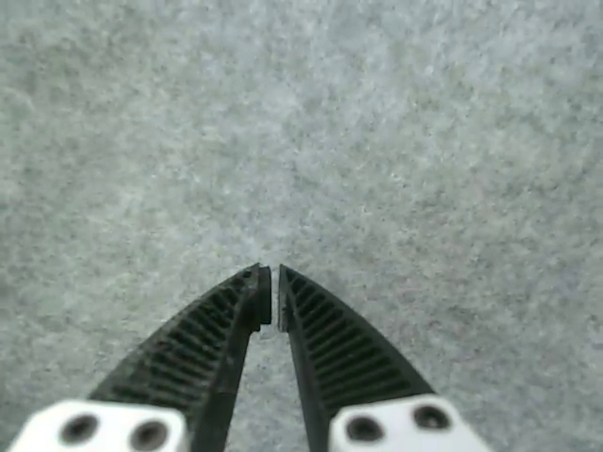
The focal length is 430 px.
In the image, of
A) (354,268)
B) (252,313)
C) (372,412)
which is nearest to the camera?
(372,412)

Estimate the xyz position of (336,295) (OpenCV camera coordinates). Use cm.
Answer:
(1.3, 2.4, 13.6)

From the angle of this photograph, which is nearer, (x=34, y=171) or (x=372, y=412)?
(x=372, y=412)

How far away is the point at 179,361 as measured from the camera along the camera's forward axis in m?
0.09

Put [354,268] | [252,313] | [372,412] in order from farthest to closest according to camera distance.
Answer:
1. [354,268]
2. [252,313]
3. [372,412]

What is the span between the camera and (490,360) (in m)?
0.14

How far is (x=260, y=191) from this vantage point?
0.423 ft

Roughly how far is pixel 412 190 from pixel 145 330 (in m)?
0.10

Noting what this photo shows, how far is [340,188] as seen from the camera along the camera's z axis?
129 mm

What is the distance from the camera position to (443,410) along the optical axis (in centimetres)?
7.7

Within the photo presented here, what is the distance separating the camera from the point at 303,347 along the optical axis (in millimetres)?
97

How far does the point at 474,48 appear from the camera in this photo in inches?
4.76

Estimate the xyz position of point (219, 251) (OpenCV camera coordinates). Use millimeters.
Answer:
(-24, 10, 133)

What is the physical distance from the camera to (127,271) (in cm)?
13.5

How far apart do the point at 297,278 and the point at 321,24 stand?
71mm

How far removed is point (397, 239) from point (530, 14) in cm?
7.3

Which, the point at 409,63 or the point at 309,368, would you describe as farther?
the point at 409,63

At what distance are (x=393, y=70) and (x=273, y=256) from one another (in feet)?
0.21

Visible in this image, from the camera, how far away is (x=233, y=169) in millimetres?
128

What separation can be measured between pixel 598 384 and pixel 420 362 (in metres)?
0.06

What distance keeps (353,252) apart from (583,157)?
0.240 ft

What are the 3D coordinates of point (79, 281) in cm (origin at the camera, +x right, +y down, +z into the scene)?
(-6.8, 1.9, 13.6)

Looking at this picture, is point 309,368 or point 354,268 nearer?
point 309,368
